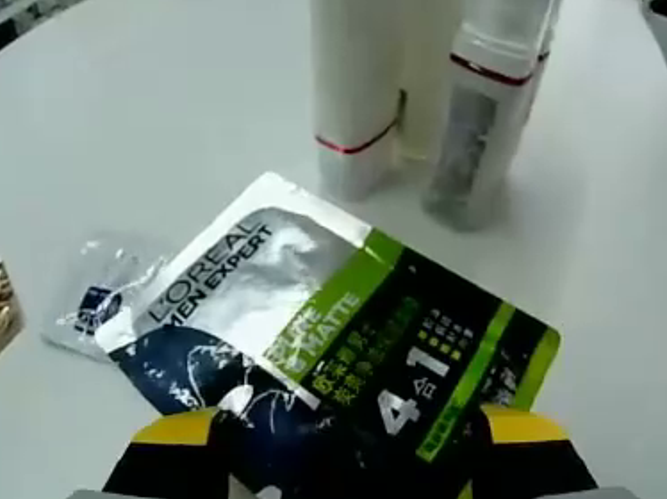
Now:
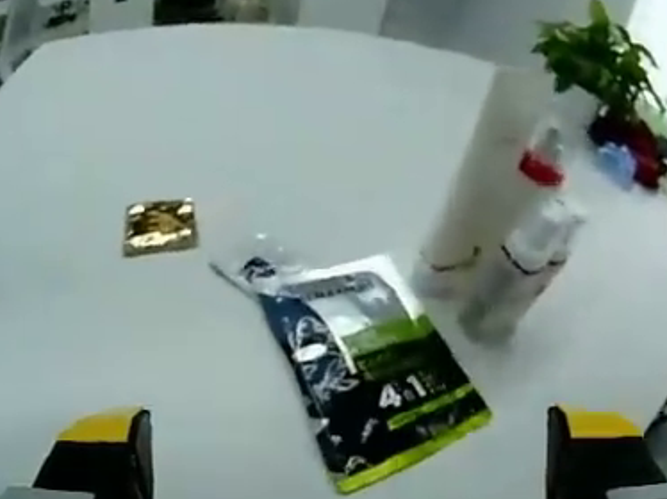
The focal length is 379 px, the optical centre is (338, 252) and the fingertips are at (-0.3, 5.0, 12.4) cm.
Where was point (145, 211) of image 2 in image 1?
out of view
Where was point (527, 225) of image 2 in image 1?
[476, 8]
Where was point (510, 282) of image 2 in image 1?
[493, 109]
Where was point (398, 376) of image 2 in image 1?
[393, 363]
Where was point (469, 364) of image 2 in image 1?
[480, 272]
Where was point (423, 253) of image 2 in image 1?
[324, 138]
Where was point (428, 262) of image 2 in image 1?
[339, 148]
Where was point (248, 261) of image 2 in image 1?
[81, 303]
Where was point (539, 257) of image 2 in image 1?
[525, 50]
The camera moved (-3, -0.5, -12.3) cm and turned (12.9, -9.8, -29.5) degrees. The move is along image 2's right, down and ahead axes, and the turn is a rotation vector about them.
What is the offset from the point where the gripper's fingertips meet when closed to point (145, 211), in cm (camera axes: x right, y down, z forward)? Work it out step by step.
Same point in image 1: out of view, so can't triangulate
Depth ≈ 30.4 cm
Right of the camera ≈ -17.2 cm
Down from the camera ≈ -3.6 cm
Offset = (right, down, depth) − fingertips = (-17.2, -3.6, 30.4) − (-0.3, 5.0, 12.4) = (-16.9, -8.6, 18.0) cm
If I closed now, would that point be between the fingertips? no
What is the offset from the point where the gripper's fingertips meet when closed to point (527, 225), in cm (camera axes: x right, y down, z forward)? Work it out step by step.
Same point in image 1: (476, 8)
Lens distortion: too large to triangulate
Depth ≈ 21.9 cm
Right of the camera ≈ 12.0 cm
Down from the camera ≈ -1.7 cm
Offset = (right, down, depth) − fingertips = (12.0, -1.7, 21.9) − (-0.3, 5.0, 12.4) = (12.3, -6.7, 9.5) cm
If I closed now, would that point be between the fingertips? no
